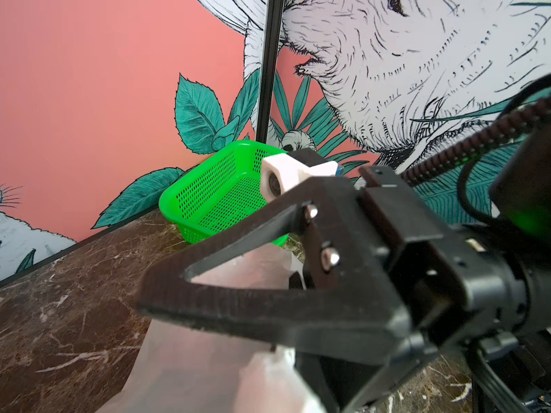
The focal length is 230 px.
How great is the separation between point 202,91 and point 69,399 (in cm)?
59.1

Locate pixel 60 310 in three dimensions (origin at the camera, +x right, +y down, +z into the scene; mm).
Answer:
(-341, 155, 392)

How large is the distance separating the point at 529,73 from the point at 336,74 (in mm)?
401

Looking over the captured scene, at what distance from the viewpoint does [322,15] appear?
1.932 feet

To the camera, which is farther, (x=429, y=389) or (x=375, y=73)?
(x=375, y=73)

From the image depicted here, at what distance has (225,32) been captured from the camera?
581 millimetres

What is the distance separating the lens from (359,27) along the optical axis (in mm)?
551

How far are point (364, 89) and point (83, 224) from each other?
0.727 m

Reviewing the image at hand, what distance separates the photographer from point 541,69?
403mm

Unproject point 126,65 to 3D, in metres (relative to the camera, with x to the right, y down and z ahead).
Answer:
(-0.281, -0.251, 0.450)

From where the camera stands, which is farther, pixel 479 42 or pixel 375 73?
pixel 375 73

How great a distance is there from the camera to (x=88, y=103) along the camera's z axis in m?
0.429

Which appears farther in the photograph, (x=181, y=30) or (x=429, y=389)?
(x=181, y=30)

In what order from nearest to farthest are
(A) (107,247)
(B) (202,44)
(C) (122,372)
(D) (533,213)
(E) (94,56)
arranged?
(D) (533,213), (C) (122,372), (E) (94,56), (A) (107,247), (B) (202,44)

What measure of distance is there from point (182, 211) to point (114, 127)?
0.203 meters

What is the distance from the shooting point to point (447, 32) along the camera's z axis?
45.8 cm

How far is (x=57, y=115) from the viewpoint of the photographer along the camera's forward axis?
403 millimetres

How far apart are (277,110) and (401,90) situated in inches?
15.52

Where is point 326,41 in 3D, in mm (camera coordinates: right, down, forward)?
(141, -419, 610)

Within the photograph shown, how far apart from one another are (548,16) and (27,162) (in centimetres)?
92.0

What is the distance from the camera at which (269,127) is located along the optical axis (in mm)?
844

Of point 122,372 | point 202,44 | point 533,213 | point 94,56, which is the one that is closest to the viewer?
point 533,213

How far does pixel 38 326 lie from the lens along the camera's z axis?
14.67 inches
